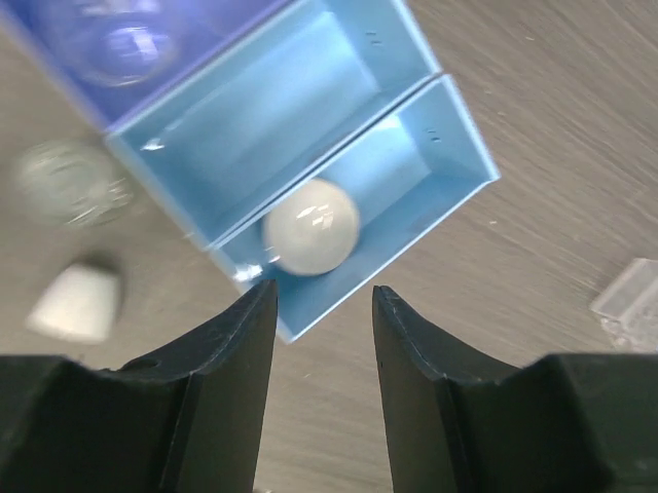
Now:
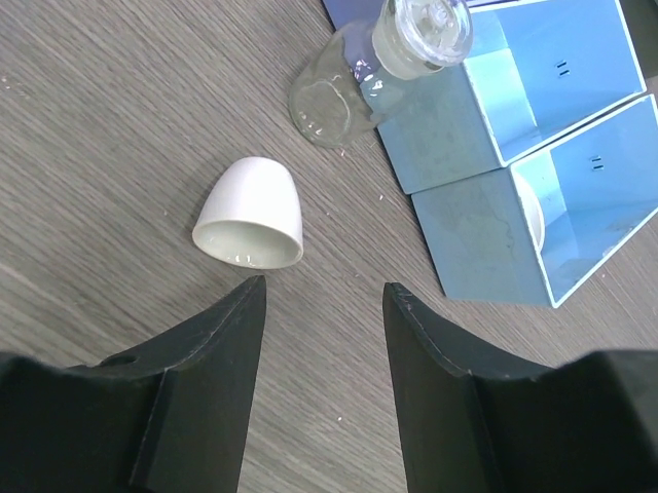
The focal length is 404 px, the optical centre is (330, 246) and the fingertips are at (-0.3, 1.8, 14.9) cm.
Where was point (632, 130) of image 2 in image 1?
[444, 108]
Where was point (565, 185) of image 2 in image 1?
[422, 150]
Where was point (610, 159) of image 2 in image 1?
[441, 132]
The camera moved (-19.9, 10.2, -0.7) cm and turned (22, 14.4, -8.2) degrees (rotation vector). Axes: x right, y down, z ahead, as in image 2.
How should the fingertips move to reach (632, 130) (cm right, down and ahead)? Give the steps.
In image 1: (444, 108)
Lens distortion: small
Corrected for the turn = (444, 108) rotated by (-22, -14.4, 8.2) degrees = (342, 280)
Shift in x = 342 - 632 = -290 px
Pixels from centre = 342 - 330 = 12 px
Depth = (focal length * move right - pixels from centre * move ahead) / shift = (404 * (-19.9) - 12 * (-0.7)) / (-290) = (-8039.6 - (-8.4)) / (-290) = -8031.2 / (-290) = 27.7 cm
Right of the camera ~ 21.0 cm
Down from the camera ~ -8.0 cm
Offset = (right, down, depth) - fingertips = (21.0, -8.0, 27.7) - (-0.3, 1.8, 14.9) = (21.3, -9.8, 12.8) cm
Would closing now pinch that exact spot? no
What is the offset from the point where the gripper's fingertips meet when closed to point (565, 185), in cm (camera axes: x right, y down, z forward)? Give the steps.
In image 1: (422, 150)
Lens distortion: small
Corrected for the turn = (422, 150) rotated by (-22, -14.4, 8.2) degrees = (319, 314)
Shift in x = 319 - 565 = -246 px
Pixels from centre = 319 - 330 = -11 px
Depth = (focal length * move right - pixels from centre * move ahead) / shift = (404 * (-19.9) - (-11) * (-0.7)) / (-246) = (-8039.6 - 7.7) / (-246) = -8047.3 / (-246) = 32.7 cm
Right of the camera ~ 19.3 cm
Down from the camera ~ -5.0 cm
Offset = (right, down, depth) - fingertips = (19.3, -5.0, 32.7) - (-0.3, 1.8, 14.9) = (19.6, -6.8, 17.8) cm
Would closing now pinch that exact spot? no
